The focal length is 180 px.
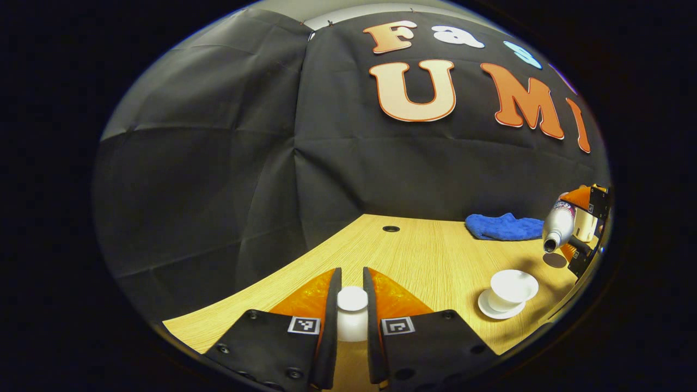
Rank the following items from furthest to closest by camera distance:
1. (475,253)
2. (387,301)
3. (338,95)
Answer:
(338,95) → (475,253) → (387,301)

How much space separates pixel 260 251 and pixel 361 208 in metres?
0.43

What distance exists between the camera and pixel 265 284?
0.23 m

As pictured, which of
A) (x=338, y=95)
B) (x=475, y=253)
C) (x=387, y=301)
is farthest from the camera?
(x=338, y=95)

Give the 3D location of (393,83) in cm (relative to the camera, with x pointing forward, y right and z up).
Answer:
(49.0, 16.3, 48.9)

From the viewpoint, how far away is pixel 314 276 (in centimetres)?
28.2

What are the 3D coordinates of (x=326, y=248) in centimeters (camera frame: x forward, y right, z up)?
(41.0, -5.7, -13.5)

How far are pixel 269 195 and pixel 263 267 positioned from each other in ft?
0.94

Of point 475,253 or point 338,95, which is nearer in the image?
point 475,253

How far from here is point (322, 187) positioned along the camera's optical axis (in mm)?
691

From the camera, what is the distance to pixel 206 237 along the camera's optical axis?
0.33 meters

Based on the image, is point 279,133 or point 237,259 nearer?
point 237,259

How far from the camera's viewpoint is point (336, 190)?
27.25 inches

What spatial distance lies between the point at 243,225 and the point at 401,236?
47.8cm

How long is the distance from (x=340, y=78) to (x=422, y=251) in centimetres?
75.8

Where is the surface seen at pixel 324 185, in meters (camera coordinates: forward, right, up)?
(0.690, -0.102, 0.064)

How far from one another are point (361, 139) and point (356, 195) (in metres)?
0.25

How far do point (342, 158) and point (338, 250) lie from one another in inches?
15.78

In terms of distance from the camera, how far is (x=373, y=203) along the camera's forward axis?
26.73 inches

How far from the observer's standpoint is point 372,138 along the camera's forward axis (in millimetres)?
591

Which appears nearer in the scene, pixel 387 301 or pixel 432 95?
pixel 387 301

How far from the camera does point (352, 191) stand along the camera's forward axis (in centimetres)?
68.6

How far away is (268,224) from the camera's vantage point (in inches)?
21.42
